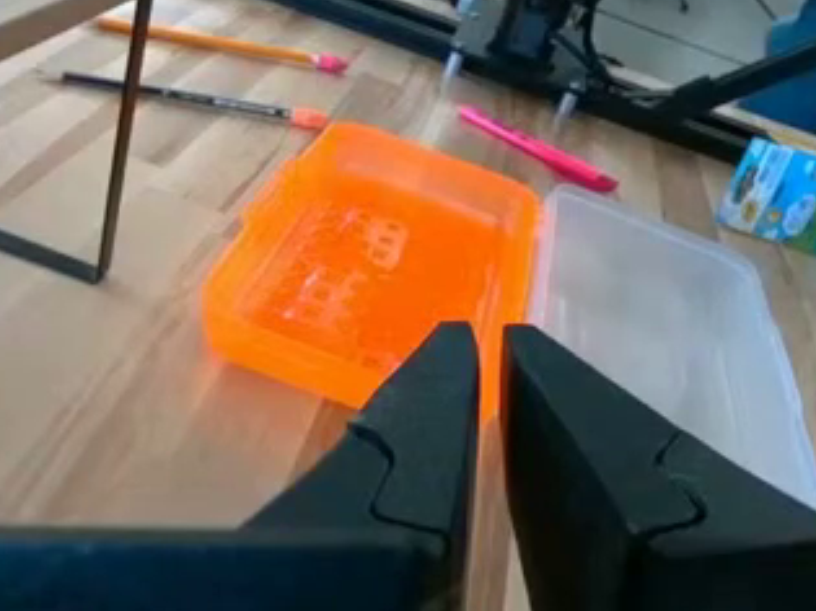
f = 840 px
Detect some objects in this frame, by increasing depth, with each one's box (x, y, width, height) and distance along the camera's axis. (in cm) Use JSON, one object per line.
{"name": "orange plastic container", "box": [202, 122, 339, 297], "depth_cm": 47.4}
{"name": "pink marker", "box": [459, 106, 160, 86], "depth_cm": 63.4}

